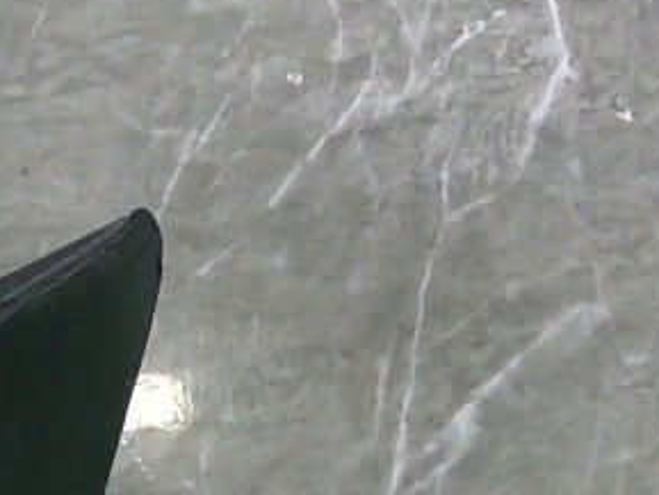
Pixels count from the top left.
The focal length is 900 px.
### What distance is point (140, 452) from the camera at? (in mm) Tell me briefly.
380 millimeters.

### Which of point (630, 131) and point (21, 224) is the camera farther from? Tell me briefly.
The more distant is point (630, 131).

### Depth reading at point (541, 192)? (in mm) Tell me briefly.
Roughly 440 millimeters.

### need distance point (541, 192) to point (140, 452)
(in mm) Tell me briefly.
Estimated: 218 millimeters.

### Taking depth into account, what's the distance between point (112, 78) and point (151, 3)? (in mm) Tell me briefly.
Approximately 44 millimeters.

